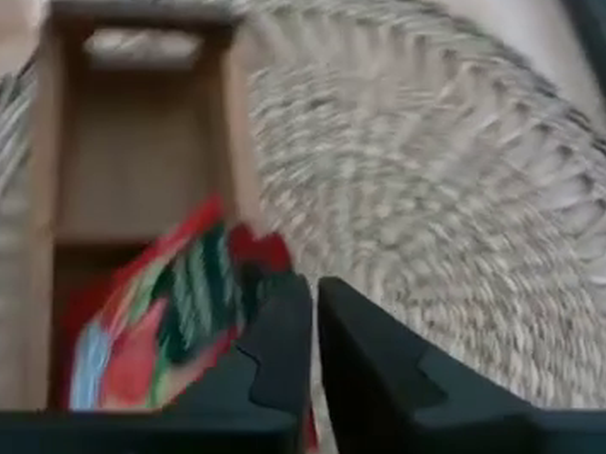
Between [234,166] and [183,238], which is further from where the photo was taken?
[234,166]

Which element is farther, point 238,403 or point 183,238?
point 183,238

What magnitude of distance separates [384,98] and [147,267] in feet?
0.546

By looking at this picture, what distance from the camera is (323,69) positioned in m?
0.286

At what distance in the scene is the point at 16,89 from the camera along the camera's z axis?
9.24 inches

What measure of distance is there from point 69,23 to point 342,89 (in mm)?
142

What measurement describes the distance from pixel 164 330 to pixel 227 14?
0.384 feet

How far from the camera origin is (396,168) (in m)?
0.278

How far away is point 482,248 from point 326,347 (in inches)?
7.93

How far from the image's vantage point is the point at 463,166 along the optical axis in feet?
0.952

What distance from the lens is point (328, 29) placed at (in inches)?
11.61

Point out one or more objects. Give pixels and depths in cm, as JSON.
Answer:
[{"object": "red tea sachet", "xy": [159, 326], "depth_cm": 15.8}]

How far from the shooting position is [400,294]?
25.7 centimetres

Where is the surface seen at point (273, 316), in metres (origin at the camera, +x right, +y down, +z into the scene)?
(-0.005, 0.014, 0.086)

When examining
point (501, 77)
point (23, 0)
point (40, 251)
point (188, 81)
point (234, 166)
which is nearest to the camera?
point (40, 251)

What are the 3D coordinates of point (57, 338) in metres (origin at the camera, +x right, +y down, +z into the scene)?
(-0.078, 0.036, 0.171)

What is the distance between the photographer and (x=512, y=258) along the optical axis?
0.282 metres

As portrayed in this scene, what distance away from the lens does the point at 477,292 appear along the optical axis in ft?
0.884
